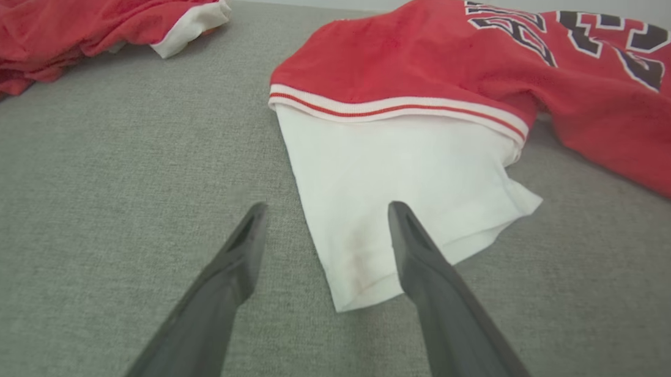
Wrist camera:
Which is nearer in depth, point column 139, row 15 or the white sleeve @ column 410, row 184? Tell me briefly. The nearer one is the white sleeve @ column 410, row 184.
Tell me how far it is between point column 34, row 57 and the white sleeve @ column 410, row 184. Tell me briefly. About 29.1 cm.
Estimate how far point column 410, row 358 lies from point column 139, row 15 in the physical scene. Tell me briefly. That's roughly 30.2 cm.
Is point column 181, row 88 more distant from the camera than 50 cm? no
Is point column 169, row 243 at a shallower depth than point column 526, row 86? yes
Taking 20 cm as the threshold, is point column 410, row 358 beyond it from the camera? no
